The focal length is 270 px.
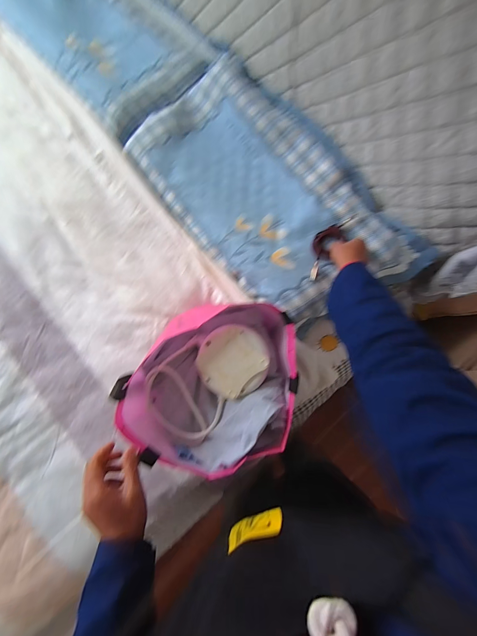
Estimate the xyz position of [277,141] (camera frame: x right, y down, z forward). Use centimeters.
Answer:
(8.8, -40.3, 62.4)

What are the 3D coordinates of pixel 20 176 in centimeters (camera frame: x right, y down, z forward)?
(-55.3, -35.9, 69.3)

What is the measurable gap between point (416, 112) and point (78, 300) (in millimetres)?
789

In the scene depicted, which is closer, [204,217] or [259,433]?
[259,433]

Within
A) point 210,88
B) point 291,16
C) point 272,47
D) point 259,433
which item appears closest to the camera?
point 259,433

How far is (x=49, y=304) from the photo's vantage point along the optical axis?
67.0cm

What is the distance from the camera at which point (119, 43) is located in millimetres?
692

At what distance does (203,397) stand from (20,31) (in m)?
1.02

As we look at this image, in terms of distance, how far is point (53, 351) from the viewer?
0.66 m

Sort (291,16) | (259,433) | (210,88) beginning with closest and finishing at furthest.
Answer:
(259,433) → (291,16) → (210,88)

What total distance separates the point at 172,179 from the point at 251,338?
0.44 meters

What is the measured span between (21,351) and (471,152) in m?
0.99

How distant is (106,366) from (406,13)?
831 millimetres

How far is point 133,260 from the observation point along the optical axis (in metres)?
0.67

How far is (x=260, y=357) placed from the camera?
43.7 cm

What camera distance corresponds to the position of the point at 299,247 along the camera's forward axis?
1.951 feet

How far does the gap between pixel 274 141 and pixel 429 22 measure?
302mm

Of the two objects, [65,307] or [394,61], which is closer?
[394,61]

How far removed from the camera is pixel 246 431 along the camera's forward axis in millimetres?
418

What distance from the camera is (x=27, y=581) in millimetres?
588

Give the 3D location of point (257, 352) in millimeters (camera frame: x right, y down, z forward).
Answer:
(31, 56, 438)

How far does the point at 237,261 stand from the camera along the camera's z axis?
59.7 centimetres

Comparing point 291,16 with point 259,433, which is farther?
point 291,16
